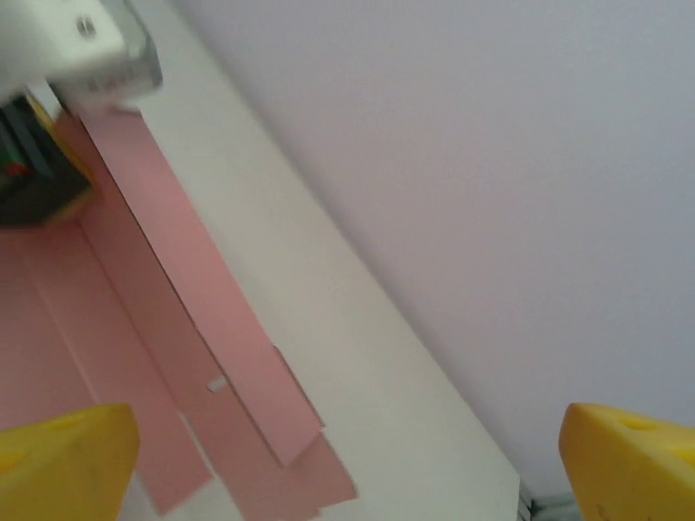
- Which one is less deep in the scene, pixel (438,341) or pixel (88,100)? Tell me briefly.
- Looks like pixel (88,100).
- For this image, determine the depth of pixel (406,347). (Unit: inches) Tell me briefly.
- Somewhere near 22.6 inches.
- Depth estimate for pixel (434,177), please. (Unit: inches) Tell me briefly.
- About 21.8 inches from the camera.
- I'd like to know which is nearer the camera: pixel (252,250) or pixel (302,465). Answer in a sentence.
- That would be pixel (302,465).
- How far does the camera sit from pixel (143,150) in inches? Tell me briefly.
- 8.3 inches or so.
